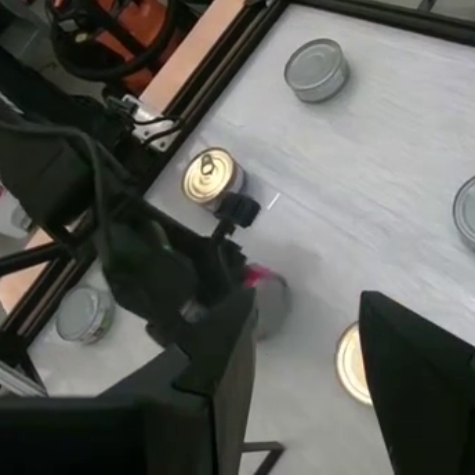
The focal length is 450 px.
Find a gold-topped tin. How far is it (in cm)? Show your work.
Position in the image: (348, 352)
Endpoints: (344, 332), (356, 399)
Size in the image = sqrt((356 - 344)^2 + (399 - 332)^2) = 68 px
True size ≈ 6.2 cm
Depth = focal length * true size / size in the image = 450 * 6.2 / 68 = 41.0 cm
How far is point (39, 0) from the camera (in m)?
3.228
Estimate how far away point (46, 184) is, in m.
0.362
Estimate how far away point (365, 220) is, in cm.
52.7
